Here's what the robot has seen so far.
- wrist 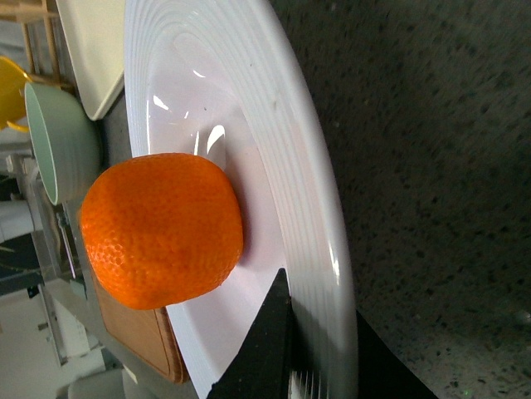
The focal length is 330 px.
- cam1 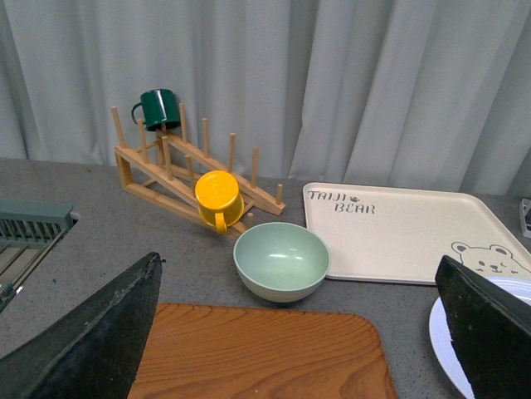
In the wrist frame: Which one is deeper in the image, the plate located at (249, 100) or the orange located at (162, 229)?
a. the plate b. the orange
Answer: b
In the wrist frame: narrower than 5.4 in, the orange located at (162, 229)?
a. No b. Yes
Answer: b
